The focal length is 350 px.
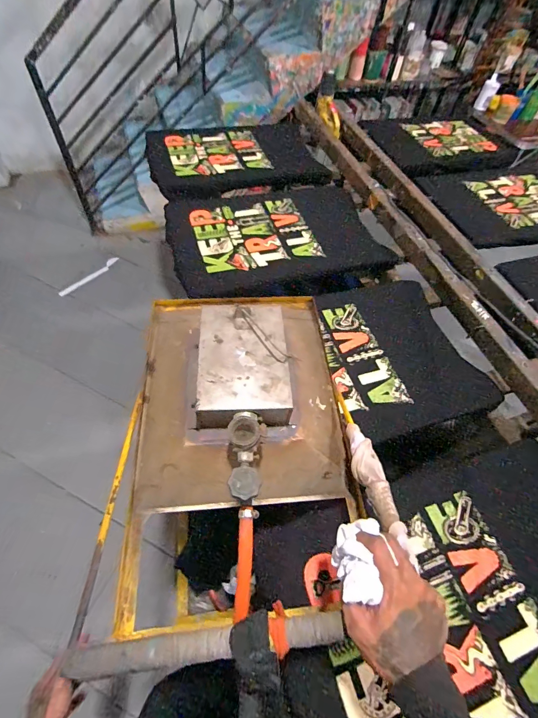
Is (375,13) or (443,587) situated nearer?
(443,587)

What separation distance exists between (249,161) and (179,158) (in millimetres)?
235

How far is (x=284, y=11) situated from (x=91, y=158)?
1.177m

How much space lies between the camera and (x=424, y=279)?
3.047 ft

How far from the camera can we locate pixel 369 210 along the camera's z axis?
3.433ft

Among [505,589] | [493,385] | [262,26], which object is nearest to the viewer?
[505,589]

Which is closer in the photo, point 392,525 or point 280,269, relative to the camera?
point 392,525

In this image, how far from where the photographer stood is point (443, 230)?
1007mm

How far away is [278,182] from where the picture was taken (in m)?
1.127

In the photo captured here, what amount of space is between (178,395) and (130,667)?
33.8 cm

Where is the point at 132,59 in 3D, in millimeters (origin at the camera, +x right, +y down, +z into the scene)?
(-626, -1381, 1527)

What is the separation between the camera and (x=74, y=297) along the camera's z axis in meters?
1.872

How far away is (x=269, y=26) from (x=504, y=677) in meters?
2.237

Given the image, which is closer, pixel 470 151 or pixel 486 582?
pixel 486 582

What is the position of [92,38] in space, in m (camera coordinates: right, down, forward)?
(-0.769, -1.397, 1.441)

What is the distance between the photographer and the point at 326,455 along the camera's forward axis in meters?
0.572

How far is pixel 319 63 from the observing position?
1601 mm

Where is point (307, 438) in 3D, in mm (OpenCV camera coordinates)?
(62, 126, 564)

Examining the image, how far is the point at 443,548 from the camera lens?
59.4 centimetres

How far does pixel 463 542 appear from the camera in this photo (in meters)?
0.598

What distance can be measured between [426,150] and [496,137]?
86.6 cm

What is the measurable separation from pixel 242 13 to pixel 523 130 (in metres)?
1.691

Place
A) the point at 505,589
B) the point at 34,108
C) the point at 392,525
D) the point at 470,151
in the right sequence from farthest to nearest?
the point at 34,108
the point at 470,151
the point at 505,589
the point at 392,525
